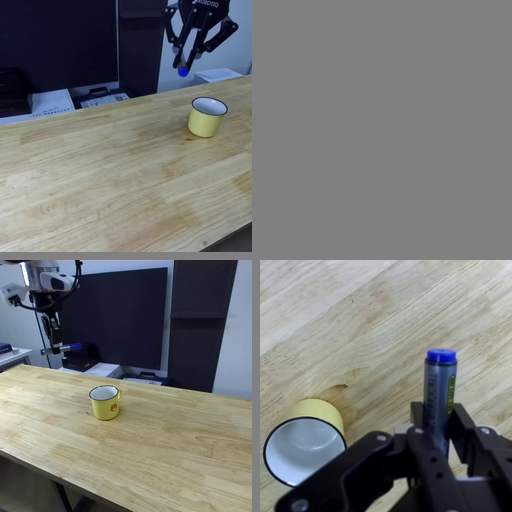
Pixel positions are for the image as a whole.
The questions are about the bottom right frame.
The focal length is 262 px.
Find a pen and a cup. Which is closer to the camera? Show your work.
Pen: pixel (440, 381), depth: about 14.9 cm
Cup: pixel (322, 411), depth: about 33.0 cm
Compare the depths: 14.9 < 33.0
Answer: pen
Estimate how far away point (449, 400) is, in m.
0.15
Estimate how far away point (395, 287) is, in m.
0.36
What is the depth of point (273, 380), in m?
0.36
